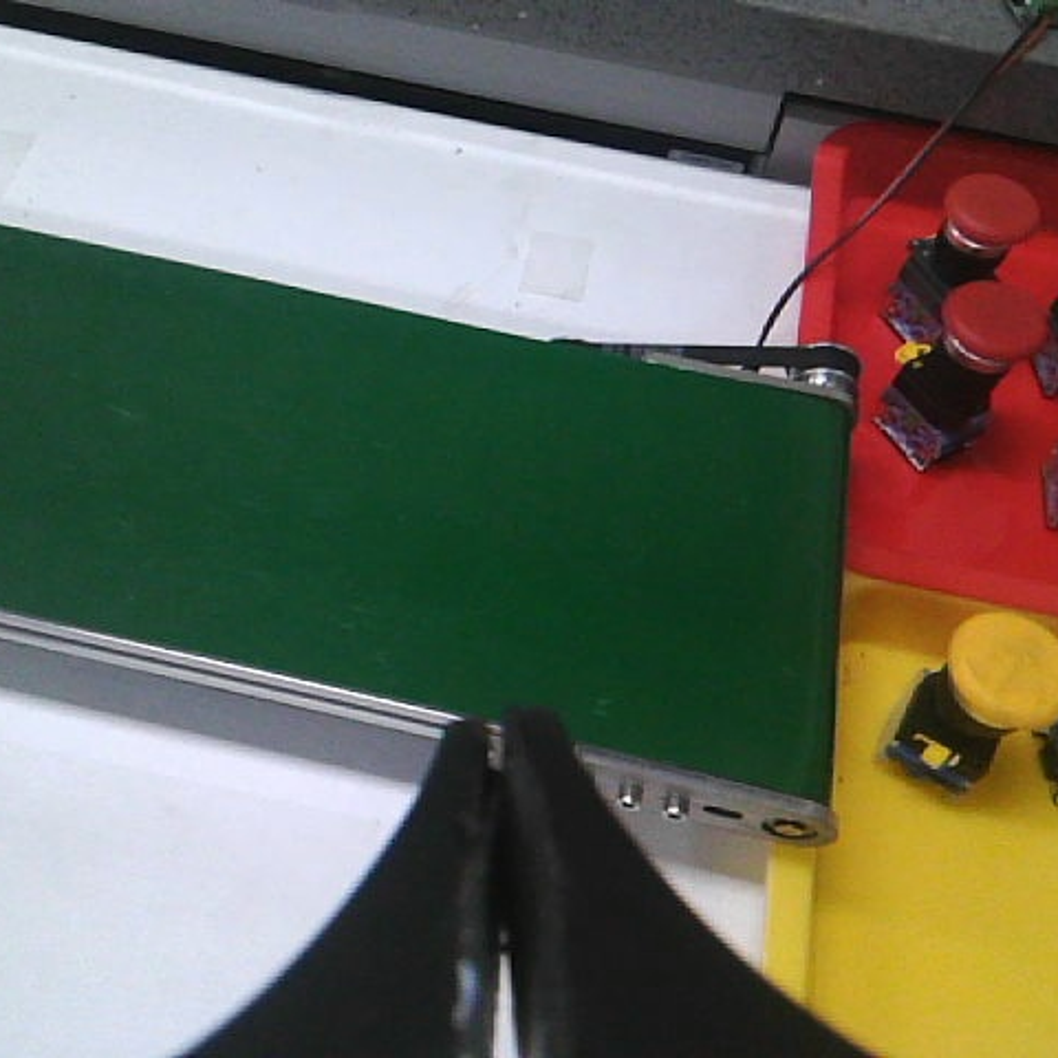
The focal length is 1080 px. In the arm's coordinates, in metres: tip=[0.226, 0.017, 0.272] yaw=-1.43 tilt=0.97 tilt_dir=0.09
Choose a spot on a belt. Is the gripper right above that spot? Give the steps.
Belt: at (349, 488)
Going straight down, the gripper lands: below the picture
Gap right in the picture ≈ -0.041 m
Gap up in the picture ≈ 0.171 m
Picture right, in the arm's axes = (cos(yaw), sin(yaw)) = (cos(-1.43), sin(-1.43)) = (0.140, -0.990)
Picture up, in the arm's axes = (-sin(yaw), cos(yaw)) = (0.990, 0.140)
Move = gap right * picture right + gap up * picture up = -0.041 * (0.140, -0.990) + 0.171 * (0.990, 0.140) = (0.164, 0.065) m
New position = tip + move = (0.226, 0.017) + (0.164, 0.065) = (0.390, 0.082) m
Distance to move = sqrt(0.164^2 + 0.065^2) = 0.176 m
Lined up (within 0.02 m)? 0.176 >= 0.02, so no
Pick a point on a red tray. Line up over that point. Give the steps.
Red tray: at (1030, 563)
Going straight down, the gripper lands: below the picture
Gap right in the picture ≈ 0.224 m
Gap up in the picture ≈ 0.187 m
Picture right, in the arm's axes = (cos(yaw), sin(yaw)) = (cos(-1.43), sin(-1.43)) = (0.140, -0.990)
Picture up, in the arm's axes = (-sin(yaw), cos(yaw)) = (0.990, 0.140)
Move = gap right * picture right + gap up * picture up = 0.224 * (0.140, -0.990) + 0.187 * (0.990, 0.140) = (0.216, -0.196) m
New position = tip + move = (0.226, 0.017) + (0.216, -0.196) = (0.442, -0.179) m
Distance to move = sqrt(0.216^2 + (-0.196)^2) = 0.292 m
Lined up before moving (within 0.02 m)? 0.292 >= 0.02, so no
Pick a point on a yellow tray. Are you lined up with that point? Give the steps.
Yellow tray: at (986, 929)
Going straight down, the gripper lands: below the picture
Gap right in the picture ≈ 0.171 m
Gap up in the picture ≈ 0.050 m
Picture right, in the arm's axes = (cos(yaw), sin(yaw)) = (cos(-1.43), sin(-1.43)) = (0.140, -0.990)
Picture up, in the arm's axes = (-sin(yaw), cos(yaw)) = (0.990, 0.140)
Move = gap right * picture right + gap up * picture up = 0.171 * (0.140, -0.990) + 0.050 * (0.990, 0.140) = (0.073, -0.162) m
New position = tip + move = (0.226, 0.017) + (0.073, -0.162) = (0.299, -0.145) m
Distance to move = sqrt(0.073^2 + (-0.162)^2) = 0.178 m
Lined up (within 0.02 m)? 0.178 >= 0.02, so no
